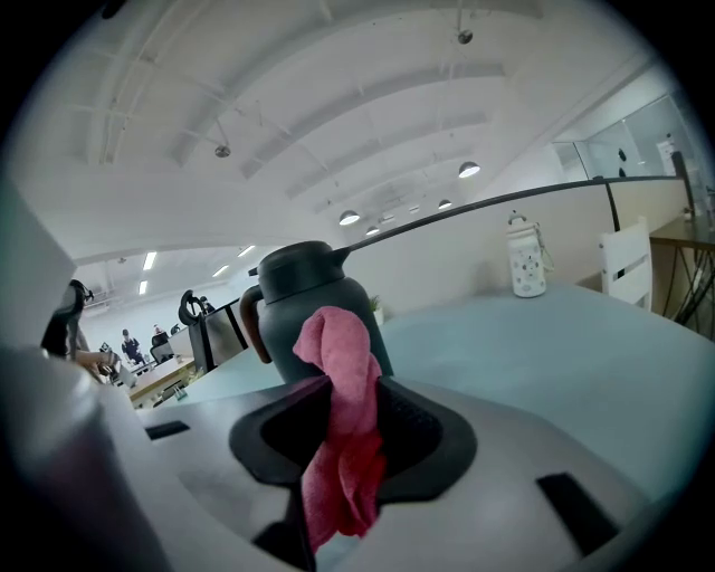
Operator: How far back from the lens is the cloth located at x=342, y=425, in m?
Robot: 0.080 metres
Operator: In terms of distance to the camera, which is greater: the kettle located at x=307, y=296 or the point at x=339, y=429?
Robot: the kettle located at x=307, y=296
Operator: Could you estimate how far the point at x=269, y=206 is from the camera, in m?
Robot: 3.369 metres
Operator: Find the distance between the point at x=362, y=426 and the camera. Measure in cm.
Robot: 8.1 centimetres
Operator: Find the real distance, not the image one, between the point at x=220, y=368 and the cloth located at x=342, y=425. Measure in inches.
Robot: 29.5 inches
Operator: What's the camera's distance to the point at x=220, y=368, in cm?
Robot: 53.7 centimetres
